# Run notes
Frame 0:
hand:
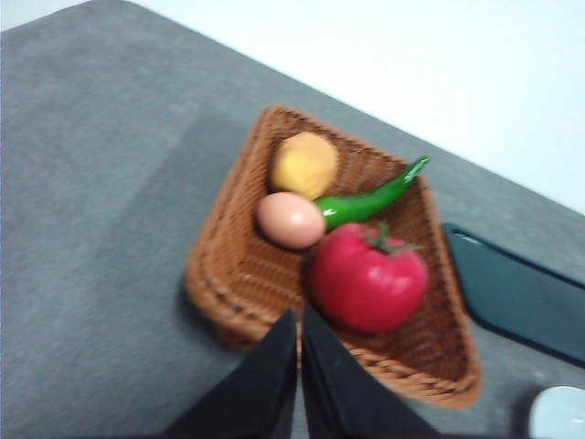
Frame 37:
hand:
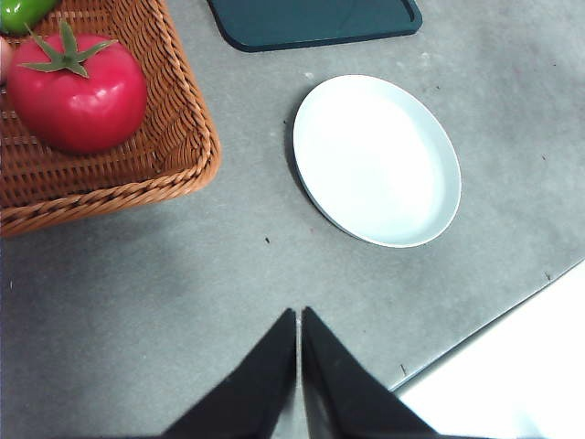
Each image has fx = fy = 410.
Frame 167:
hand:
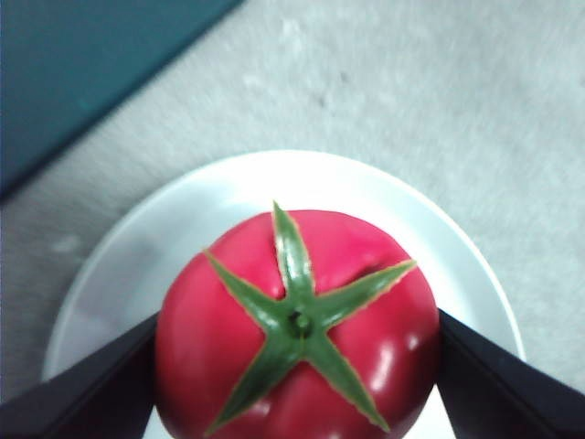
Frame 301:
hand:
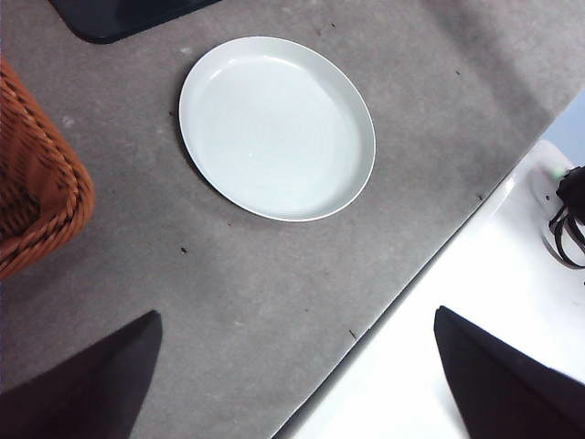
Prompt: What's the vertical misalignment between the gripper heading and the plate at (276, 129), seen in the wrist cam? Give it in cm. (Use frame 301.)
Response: 1.4 cm up

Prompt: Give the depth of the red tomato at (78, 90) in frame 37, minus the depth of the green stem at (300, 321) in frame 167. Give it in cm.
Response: 15.4 cm

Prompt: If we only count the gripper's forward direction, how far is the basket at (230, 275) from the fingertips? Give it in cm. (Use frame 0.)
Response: 16.3 cm

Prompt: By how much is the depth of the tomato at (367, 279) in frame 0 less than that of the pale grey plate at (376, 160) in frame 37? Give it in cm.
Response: 15.4 cm

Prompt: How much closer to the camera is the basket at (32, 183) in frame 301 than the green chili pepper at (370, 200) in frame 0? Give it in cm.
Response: 13.0 cm

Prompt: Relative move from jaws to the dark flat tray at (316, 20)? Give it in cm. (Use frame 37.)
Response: 1.8 cm right; 11.6 cm up; 40.3 cm forward

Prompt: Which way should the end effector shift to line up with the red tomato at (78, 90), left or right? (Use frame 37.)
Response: left

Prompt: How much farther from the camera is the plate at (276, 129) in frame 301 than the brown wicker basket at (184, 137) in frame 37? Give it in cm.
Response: 8.8 cm

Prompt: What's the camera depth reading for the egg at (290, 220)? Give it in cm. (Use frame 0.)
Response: 33.0 cm

